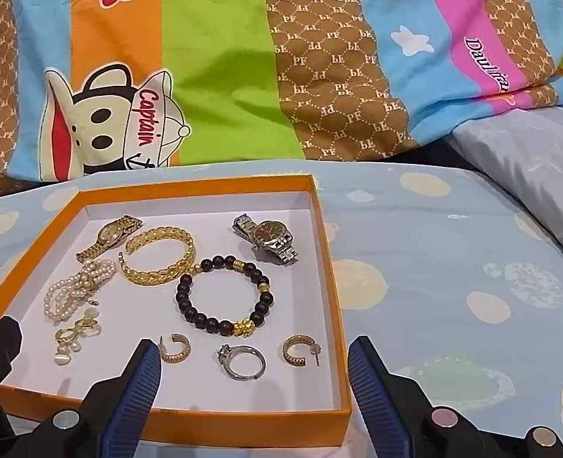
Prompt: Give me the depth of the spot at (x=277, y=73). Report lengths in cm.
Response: I'd estimate 45.2 cm.

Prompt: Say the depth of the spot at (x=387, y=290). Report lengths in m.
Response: That's 0.220 m.

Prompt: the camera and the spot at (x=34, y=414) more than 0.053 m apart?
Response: yes

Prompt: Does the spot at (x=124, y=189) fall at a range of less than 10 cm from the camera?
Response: no

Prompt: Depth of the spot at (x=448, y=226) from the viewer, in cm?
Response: I'd say 28.0 cm.

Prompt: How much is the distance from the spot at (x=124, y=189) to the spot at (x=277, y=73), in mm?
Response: roughly 264 mm

